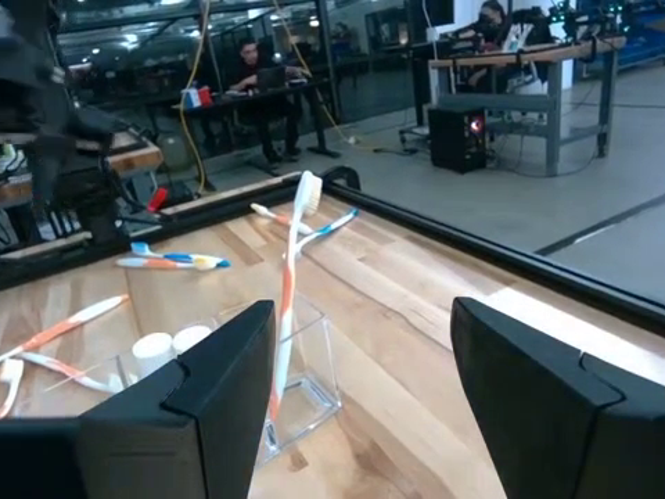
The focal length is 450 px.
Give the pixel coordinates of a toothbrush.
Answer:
(291, 270)

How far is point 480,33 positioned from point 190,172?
2951 millimetres

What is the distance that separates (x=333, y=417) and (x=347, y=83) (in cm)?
489.7

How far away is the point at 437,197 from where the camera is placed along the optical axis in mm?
3211

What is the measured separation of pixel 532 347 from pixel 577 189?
3291 mm

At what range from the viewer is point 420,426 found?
29.8 centimetres

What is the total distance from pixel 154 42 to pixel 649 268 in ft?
13.80

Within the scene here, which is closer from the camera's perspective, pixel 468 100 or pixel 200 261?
pixel 200 261

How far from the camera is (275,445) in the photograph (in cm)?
30.1

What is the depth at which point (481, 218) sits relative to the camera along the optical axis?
276.0 centimetres

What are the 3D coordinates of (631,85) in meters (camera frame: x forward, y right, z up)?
(5.226, 3.487, 1.917)

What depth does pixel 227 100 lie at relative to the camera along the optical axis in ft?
14.10

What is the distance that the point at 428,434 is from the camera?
0.955 feet

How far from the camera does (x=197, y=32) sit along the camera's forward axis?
421.5 cm

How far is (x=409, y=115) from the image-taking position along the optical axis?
17.482 ft

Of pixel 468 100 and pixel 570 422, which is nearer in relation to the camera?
pixel 570 422

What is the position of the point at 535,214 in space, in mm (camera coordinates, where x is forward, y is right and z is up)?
(2693, 1212, 211)

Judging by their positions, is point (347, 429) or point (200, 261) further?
point (200, 261)
